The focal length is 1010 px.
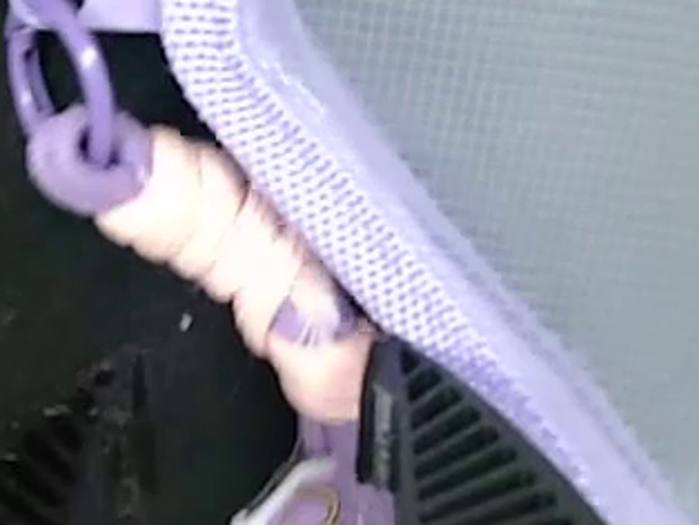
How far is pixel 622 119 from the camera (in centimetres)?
13.7

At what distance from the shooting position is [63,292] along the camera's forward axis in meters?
0.142

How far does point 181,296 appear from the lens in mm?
144

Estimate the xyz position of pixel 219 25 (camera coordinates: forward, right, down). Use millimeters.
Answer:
(112, -14, -26)

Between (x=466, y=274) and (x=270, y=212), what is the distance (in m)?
0.026

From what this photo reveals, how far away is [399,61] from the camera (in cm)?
13.1

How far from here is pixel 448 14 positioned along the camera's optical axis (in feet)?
0.426

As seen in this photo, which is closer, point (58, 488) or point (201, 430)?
point (58, 488)

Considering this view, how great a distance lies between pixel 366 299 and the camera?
123 mm

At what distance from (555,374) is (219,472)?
0.179 feet

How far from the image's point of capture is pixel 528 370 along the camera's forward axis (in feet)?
0.424

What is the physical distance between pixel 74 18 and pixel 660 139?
7.7cm

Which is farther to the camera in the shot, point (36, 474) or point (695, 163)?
point (695, 163)

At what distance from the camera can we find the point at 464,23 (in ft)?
0.429

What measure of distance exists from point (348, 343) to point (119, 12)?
5.0 centimetres

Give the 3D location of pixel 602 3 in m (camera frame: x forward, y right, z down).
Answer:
(0.133, 0.032, -0.033)
